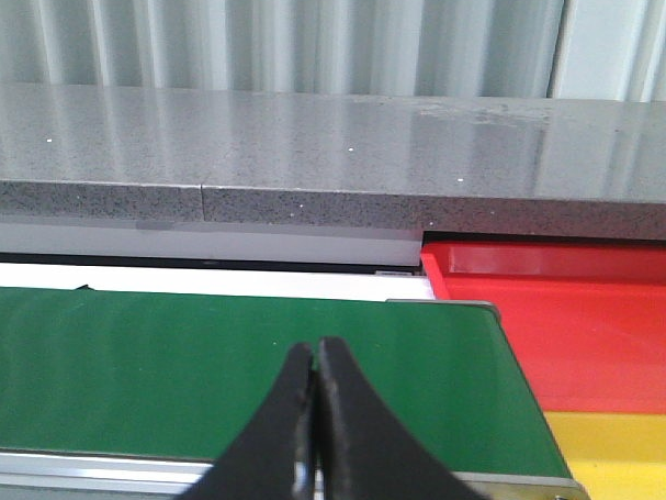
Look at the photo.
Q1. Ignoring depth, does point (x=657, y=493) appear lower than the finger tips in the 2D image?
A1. Yes.

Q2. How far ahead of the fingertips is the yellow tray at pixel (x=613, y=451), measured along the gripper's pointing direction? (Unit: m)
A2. Approx. 0.172 metres.

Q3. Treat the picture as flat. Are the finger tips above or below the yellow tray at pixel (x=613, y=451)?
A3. Above.

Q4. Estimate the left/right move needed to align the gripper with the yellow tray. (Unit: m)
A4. Right: 0.183 metres.

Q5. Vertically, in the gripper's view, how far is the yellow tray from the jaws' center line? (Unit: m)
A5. Down: 0.173 metres.

